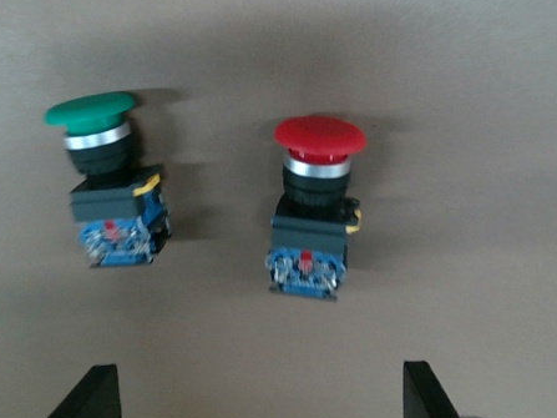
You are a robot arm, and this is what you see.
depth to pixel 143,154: 0.246 m
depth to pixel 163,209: 0.253 m
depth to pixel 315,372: 0.282 m
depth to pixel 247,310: 0.273 m
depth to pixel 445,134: 0.218 m
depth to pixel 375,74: 0.213 m
